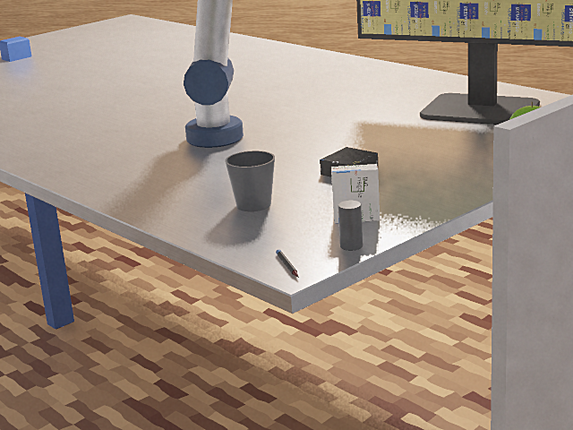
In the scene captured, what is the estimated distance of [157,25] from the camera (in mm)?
3193

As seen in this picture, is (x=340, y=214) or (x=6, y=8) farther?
(x=6, y=8)

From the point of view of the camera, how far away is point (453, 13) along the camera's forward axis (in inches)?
82.85

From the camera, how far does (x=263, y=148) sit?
202.7cm

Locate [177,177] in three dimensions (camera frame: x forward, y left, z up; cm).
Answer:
(190.3, 19.9, 6.8)

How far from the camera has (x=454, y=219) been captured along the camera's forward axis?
164.1cm

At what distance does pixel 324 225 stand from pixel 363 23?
0.69m

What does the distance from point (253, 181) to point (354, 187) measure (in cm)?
17.2

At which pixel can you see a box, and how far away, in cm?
(356, 188), 163.1 cm

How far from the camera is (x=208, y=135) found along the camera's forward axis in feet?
6.69

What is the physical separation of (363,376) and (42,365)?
3.022 feet

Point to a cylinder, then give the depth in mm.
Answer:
(350,225), 1538 mm

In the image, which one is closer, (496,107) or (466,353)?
(496,107)

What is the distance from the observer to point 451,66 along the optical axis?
4217 mm

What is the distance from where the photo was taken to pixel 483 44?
6.928 feet

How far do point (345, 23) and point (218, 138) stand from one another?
2.32 m

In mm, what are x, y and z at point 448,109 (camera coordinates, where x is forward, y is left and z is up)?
(2149, -333, 217)

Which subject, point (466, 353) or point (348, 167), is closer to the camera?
point (348, 167)

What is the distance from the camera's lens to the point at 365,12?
2.18 m
